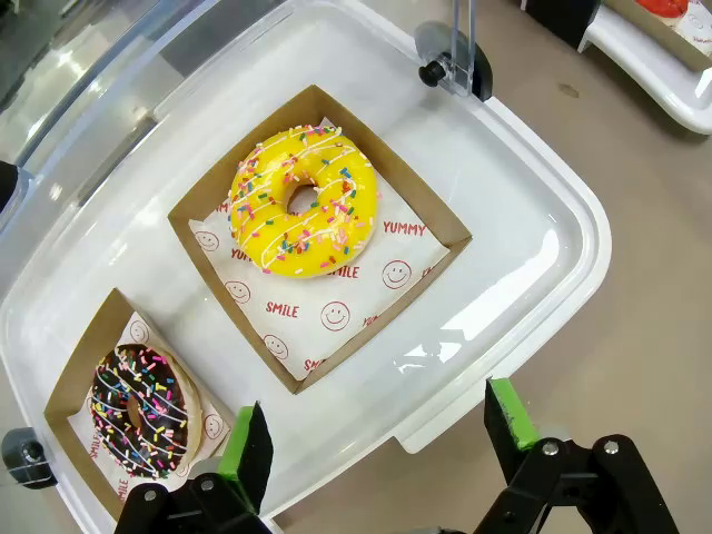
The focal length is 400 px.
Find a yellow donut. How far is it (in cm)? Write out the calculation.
Pixel: (309, 244)
Endpoints: (231, 201), (377, 201)
Size in pixels = 377 - 231 = 146 px
True size: about 8.7 cm
Distance = focal length * true size / size in pixels = 400 * 8.7 / 146 = 23.8 cm
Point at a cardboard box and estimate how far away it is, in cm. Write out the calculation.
Pixel: (313, 105)
Endpoints: (225, 311), (399, 157)
Size in pixels = sqrt((399 - 225)^2 + (311 - 157)^2) = 232 px
True size: about 13.5 cm
Distance = focal length * true size / size in pixels = 400 * 13.5 / 232 = 23.3 cm
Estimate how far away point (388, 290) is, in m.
0.241
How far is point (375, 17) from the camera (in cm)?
25.4
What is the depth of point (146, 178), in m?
0.290
